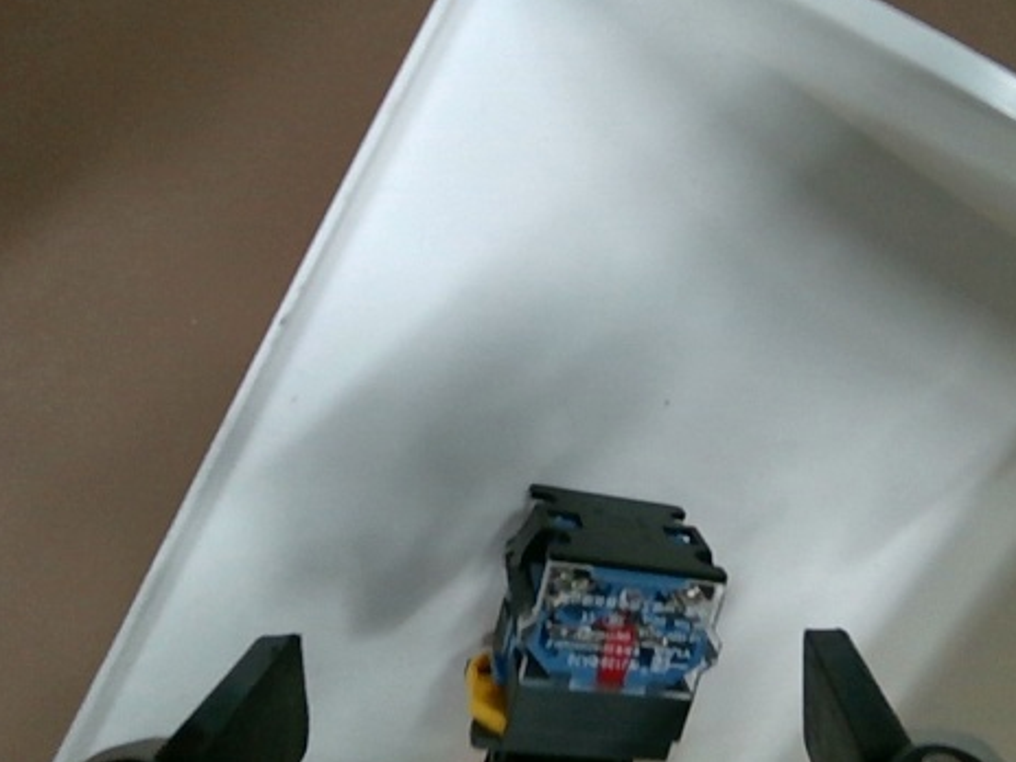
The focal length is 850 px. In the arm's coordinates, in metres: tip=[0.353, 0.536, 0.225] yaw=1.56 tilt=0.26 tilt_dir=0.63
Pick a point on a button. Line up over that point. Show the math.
Button: pixel (598, 653)
Where the gripper would land: (553, 646)
Gap right in the picture ≈ 0.007 m
Gap up in the picture ≈ 0.005 m
Picture right, in the arm's axes = (cos(yaw), sin(yaw)) = (cos(1.56), sin(1.56)) = (0.011, 1.000)
Picture up, in the arm's axes = (-sin(yaw), cos(yaw)) = (-1.000, 0.011)
Move = gap right × picture right + gap up × picture up = 0.007 × (0.011, 1.000) + 0.005 × (-1.000, 0.011) = (-0.005, 0.007) m
Goal = tip + move = (0.353, 0.536) + (-0.005, 0.007) = (0.348, 0.543) m
Length of the move = √((-0.005)² + 0.007²) = 0.009 m
Lined up before the move (within 0.02 m)? 0.009 < 0.02, so yes
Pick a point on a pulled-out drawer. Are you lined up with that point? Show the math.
Pulled-out drawer: pixel (627, 314)
Where the gripper would land: (553, 646)
Gap right in the picture ≈ 0.017 m
Gap up in the picture ≈ 0.062 m
Picture right, in the arm's axes = (cos(yaw), sin(yaw)) = (cos(1.56), sin(1.56)) = (0.011, 1.000)
Picture up, in the arm's axes = (-sin(yaw), cos(yaw)) = (-1.000, 0.011)
Move = gap right × picture right + gap up × picture up = 0.017 × (0.011, 1.000) + 0.062 × (-1.000, 0.011) = (-0.062, 0.018) m
Goal = tip + move = (0.353, 0.536) + (-0.062, 0.018) = (0.291, 0.554) m
Length of the move = √((-0.062)² + 0.018²) = 0.065 m
Lined up (within 0.02 m)? 0.065 ≥ 0.02, so no
